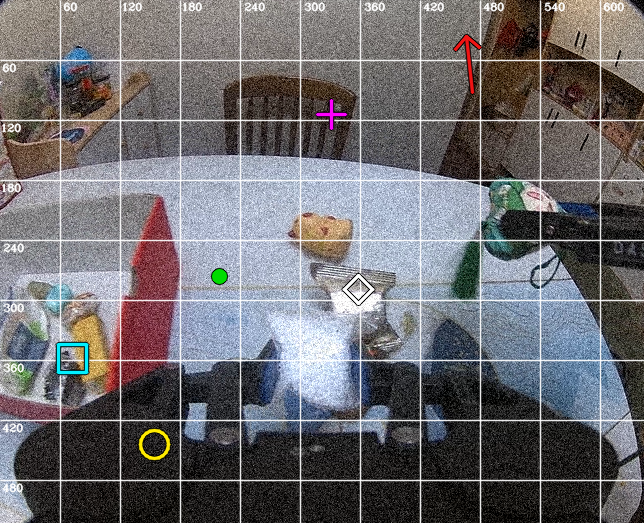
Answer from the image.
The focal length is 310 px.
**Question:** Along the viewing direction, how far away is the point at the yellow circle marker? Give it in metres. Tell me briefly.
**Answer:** Maybe 0.049 m.

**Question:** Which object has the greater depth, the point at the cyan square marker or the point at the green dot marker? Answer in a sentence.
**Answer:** That's the point at the green dot marker.

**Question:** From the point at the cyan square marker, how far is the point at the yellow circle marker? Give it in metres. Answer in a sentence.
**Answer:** It's about 0.258 m.

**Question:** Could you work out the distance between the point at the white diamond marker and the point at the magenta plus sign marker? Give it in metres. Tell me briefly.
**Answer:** Around 0.882 m, point to point.

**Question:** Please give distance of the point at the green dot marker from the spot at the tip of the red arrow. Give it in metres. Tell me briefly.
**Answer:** Roughly 1.241 m in a straight line.

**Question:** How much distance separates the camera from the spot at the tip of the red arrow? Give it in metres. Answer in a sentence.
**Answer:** It's 0.856 m away.

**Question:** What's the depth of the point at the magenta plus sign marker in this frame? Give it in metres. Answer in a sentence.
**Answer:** It's about 0.991 m away.

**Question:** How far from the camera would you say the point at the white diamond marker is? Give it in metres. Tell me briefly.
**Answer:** Close to 0.295 m.

